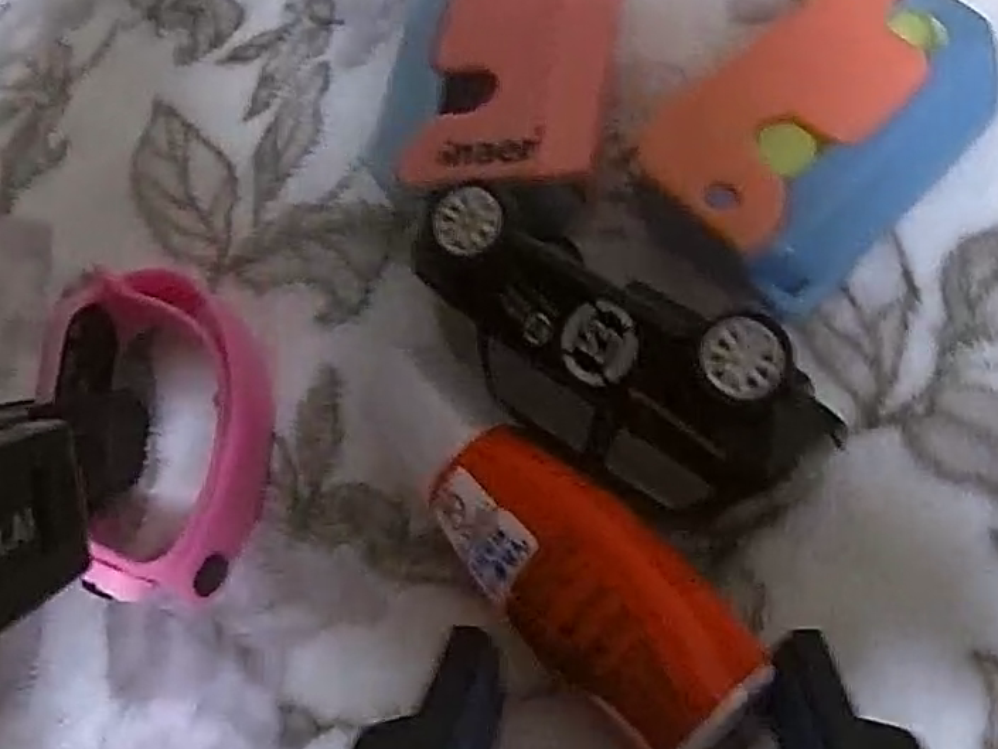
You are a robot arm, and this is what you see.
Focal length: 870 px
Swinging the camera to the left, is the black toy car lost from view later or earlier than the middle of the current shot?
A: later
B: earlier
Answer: B
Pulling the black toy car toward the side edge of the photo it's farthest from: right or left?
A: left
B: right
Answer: A
